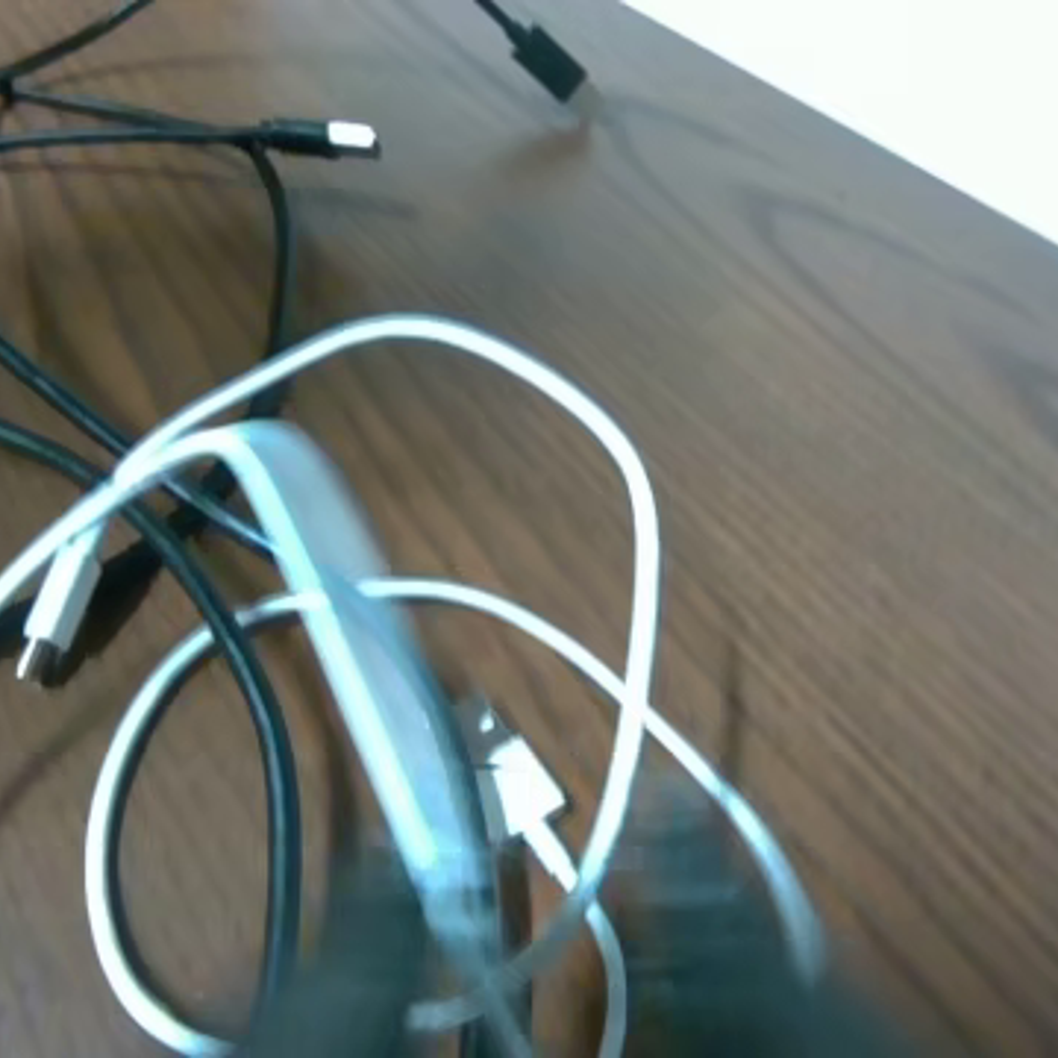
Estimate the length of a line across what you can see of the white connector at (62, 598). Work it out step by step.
Physical size: about 2.8 cm
Edges: (29, 679), (91, 529)
Size in pixels = sqrt((91 - 29)^2 + (679 - 529)^2) = 162 px
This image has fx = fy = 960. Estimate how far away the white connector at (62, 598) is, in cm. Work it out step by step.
Depth = focal length * physical size / size in pixels = 960 * 2.8 / 162 = 16.6 cm
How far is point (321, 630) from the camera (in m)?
0.180
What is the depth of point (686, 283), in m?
0.298
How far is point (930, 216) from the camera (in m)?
0.366
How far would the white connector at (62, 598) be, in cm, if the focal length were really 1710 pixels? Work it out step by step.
Depth = focal length * physical size / size in pixels = 1710 * 2.8 / 162 = 29.6 cm
